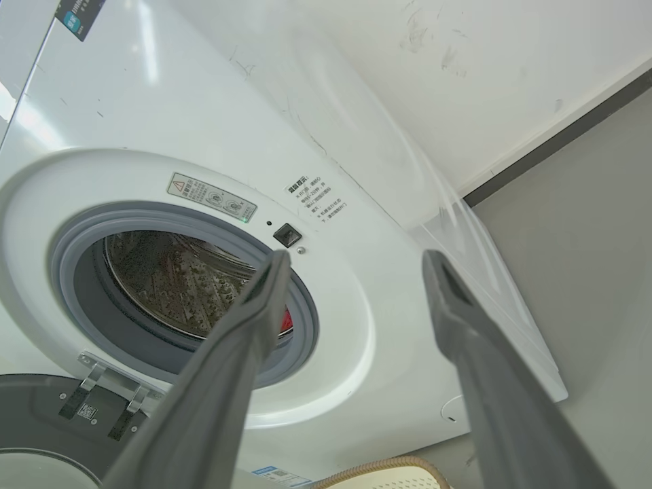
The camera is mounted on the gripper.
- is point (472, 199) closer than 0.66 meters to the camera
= Nope.
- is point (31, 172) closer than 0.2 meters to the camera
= Nope.
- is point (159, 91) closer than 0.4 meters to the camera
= Yep.
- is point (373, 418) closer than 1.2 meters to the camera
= Yep.
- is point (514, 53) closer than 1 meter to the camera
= Yep.
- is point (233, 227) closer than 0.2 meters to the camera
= Nope.
